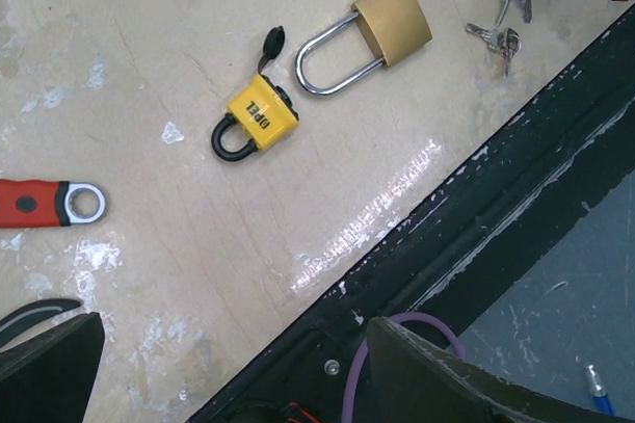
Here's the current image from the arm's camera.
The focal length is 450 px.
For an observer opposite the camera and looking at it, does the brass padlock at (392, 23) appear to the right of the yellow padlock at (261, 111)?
No
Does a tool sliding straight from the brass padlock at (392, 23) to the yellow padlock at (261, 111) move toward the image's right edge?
No
